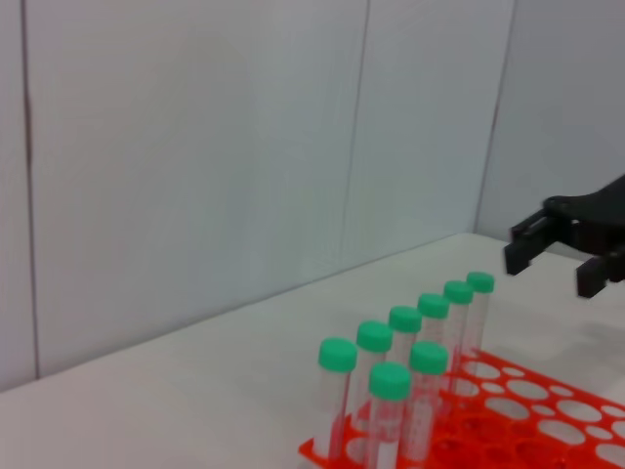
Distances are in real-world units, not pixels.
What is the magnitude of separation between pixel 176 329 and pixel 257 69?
0.882 feet

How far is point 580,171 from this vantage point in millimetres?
919

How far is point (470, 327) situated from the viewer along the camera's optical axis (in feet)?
1.473

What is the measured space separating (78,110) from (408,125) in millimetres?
471

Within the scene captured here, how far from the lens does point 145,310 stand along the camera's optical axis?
559 millimetres

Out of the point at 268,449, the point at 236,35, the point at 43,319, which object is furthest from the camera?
the point at 236,35

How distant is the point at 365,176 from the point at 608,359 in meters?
0.344

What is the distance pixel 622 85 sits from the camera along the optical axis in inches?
34.10

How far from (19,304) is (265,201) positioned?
10.40 inches

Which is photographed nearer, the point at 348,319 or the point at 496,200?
the point at 348,319

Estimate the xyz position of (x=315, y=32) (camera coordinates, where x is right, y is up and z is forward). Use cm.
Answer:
(1.1, 21.5, 62.9)

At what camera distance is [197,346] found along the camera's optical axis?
55.7 centimetres

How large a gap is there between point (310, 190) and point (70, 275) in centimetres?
29.3

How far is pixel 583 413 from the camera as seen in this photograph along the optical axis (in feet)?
1.532

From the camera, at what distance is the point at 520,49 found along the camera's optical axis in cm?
95.2

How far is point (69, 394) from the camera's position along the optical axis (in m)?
0.466

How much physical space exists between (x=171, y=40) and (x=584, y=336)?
526mm

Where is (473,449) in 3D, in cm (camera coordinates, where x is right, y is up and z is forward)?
(9.9, -12.7, 35.7)

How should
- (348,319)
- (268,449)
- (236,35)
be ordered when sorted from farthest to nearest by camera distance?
1. (348,319)
2. (236,35)
3. (268,449)

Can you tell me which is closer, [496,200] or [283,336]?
[283,336]

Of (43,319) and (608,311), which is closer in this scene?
(43,319)

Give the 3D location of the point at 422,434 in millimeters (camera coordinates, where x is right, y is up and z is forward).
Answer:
(66, -111, 338)

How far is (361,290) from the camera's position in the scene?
28.78 inches
